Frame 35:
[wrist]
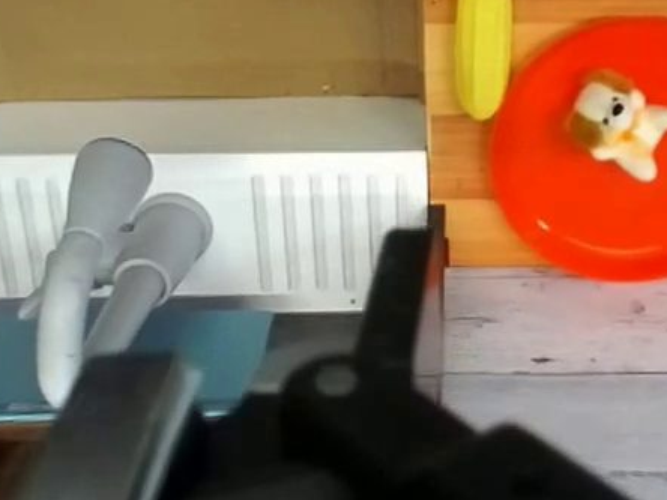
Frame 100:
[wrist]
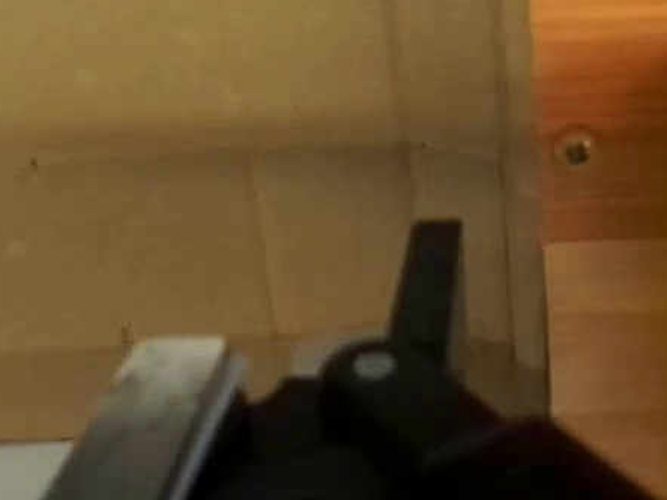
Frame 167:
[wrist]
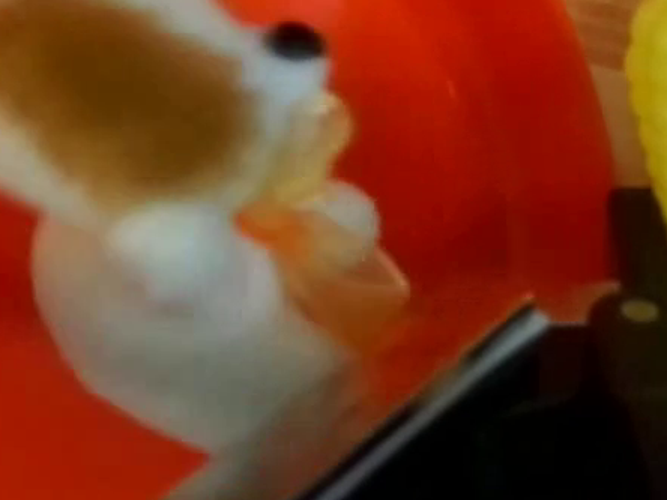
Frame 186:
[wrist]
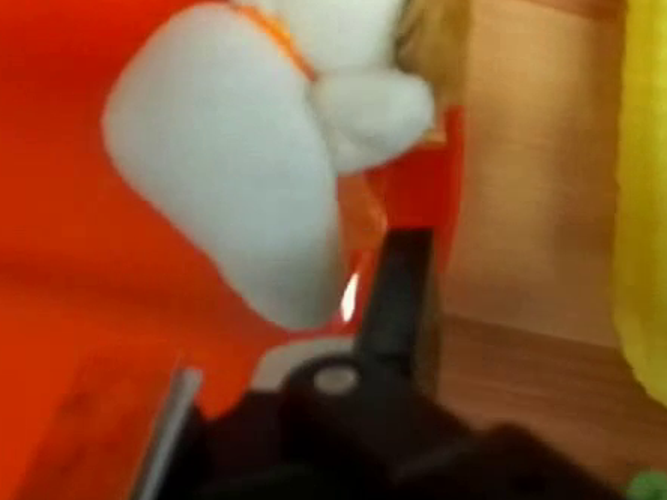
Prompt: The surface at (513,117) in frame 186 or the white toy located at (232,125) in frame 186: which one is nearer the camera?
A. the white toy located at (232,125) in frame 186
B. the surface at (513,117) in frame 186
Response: A. the white toy located at (232,125) in frame 186

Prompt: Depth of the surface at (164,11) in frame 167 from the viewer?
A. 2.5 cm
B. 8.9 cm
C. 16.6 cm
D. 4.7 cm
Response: C. 16.6 cm

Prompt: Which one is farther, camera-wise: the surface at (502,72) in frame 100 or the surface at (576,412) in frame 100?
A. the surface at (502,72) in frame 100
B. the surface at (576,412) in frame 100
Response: A. the surface at (502,72) in frame 100

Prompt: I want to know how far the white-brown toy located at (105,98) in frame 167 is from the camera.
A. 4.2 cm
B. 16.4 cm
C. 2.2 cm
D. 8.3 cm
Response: B. 16.4 cm

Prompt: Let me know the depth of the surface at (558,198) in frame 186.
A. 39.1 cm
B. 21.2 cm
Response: B. 21.2 cm

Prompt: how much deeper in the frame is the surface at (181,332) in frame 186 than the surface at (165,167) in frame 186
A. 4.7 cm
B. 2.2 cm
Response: A. 4.7 cm

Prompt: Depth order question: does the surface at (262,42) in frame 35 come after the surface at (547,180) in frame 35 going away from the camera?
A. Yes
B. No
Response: A. Yes

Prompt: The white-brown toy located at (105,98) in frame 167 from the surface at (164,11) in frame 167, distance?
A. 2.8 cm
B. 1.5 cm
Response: B. 1.5 cm

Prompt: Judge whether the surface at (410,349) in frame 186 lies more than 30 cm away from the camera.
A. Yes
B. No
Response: B. No

